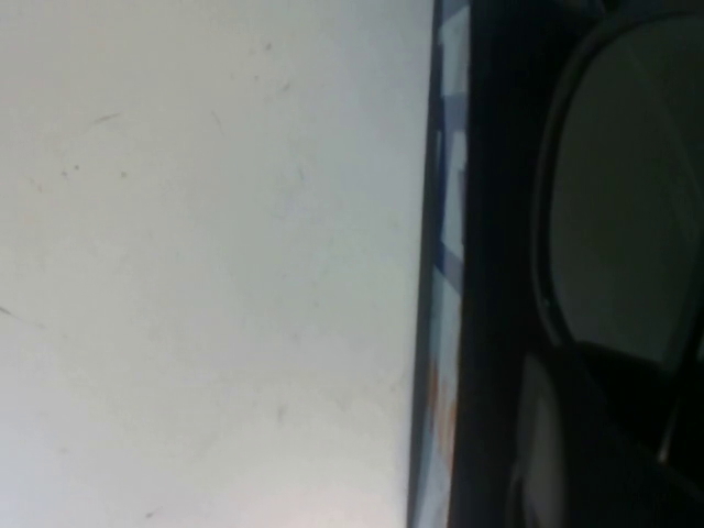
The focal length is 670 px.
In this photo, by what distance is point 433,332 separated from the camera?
6.42 inches

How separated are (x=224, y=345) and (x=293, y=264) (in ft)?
0.098

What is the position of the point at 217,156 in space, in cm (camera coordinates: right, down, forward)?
(-3.5, -3.2, 17.4)

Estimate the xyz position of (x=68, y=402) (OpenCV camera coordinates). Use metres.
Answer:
(-0.078, 0.035, 0.188)

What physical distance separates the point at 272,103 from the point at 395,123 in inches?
1.26

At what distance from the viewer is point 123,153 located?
17.2 centimetres

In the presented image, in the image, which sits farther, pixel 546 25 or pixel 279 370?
pixel 279 370

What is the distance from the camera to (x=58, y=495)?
0.637 feet

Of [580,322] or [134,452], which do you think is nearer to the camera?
[580,322]

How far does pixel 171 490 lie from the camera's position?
194 millimetres

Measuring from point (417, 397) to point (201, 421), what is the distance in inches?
2.41

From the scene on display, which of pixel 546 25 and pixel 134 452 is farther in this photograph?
pixel 134 452

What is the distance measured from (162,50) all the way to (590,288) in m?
0.116

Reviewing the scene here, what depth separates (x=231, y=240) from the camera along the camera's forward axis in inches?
7.04

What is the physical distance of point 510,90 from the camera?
0.127m

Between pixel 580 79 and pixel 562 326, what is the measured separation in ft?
0.160

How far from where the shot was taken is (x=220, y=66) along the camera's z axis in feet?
0.555

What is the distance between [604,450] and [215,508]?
0.464 feet

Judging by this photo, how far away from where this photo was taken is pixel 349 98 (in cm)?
17.2

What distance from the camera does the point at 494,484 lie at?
0.143 meters

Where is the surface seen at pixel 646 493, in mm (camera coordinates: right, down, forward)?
(32, 23, 72)
